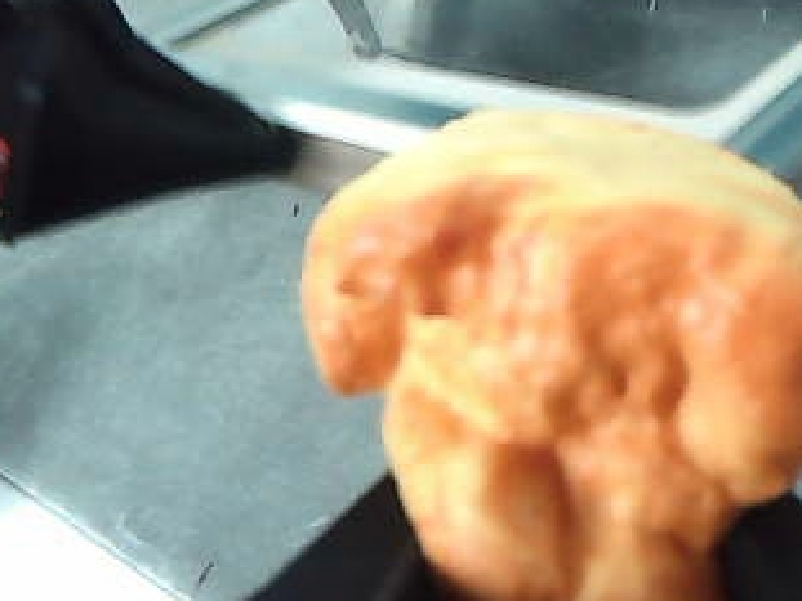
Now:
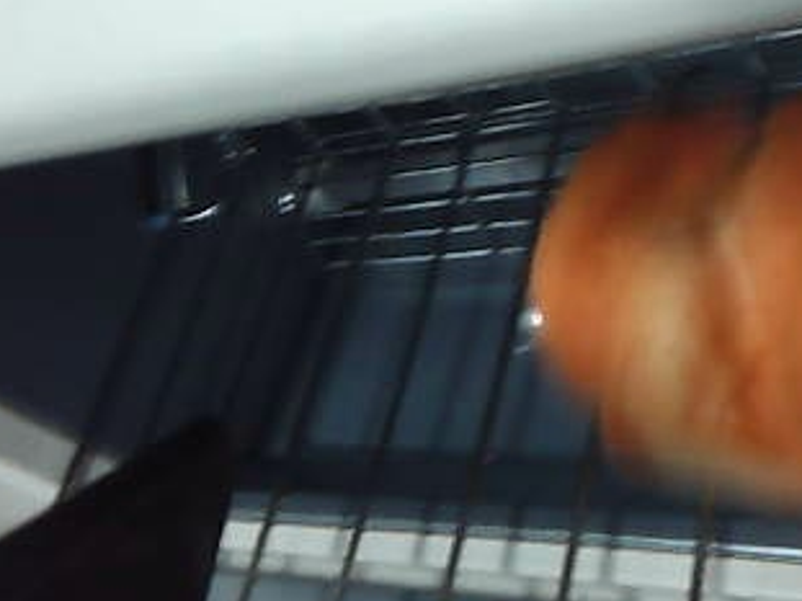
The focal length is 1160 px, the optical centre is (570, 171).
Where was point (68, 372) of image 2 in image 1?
out of view
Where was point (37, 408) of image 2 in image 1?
out of view
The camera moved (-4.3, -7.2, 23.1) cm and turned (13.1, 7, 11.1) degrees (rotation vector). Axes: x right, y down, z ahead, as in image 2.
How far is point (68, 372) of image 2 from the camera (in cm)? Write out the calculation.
Match in image 1: out of view, so can't triangulate
Depth ≈ 27.9 cm
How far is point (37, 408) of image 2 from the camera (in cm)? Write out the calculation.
Match in image 1: out of view, so can't triangulate
Depth ≈ 27.0 cm
